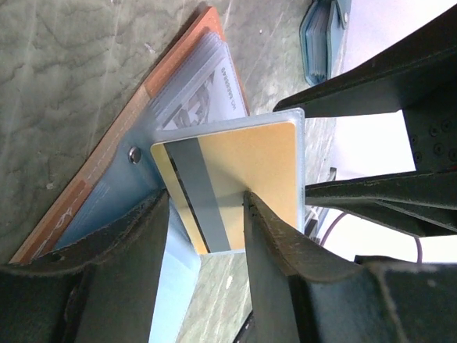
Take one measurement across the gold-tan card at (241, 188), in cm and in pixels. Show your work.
True size ~ 5.4 cm
Edge pixels: (173, 200), (299, 178)
Size in the image = sqrt((299 - 173)**2 + (200 - 178)**2) = 128 px
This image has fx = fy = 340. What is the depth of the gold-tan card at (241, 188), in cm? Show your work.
Distance from the camera = focal length * true size / size in the image = 340 * 5.4 / 128 = 14.3 cm
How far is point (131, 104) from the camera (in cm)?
12.9
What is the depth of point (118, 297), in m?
0.07
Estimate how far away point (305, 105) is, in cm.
16.4
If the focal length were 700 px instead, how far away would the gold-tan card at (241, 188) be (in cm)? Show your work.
Distance from the camera = focal length * true size / size in the image = 700 * 5.4 / 128 = 29.5 cm
